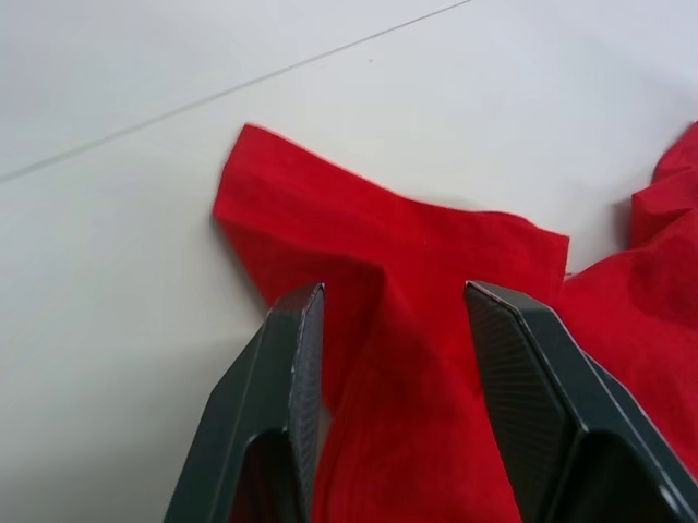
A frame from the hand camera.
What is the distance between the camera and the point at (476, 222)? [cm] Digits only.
14.4
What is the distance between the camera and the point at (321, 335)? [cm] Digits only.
8.4
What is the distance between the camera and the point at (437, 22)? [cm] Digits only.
21.5
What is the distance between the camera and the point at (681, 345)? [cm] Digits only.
14.3
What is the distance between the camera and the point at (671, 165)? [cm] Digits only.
21.2
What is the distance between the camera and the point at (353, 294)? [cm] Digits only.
11.7
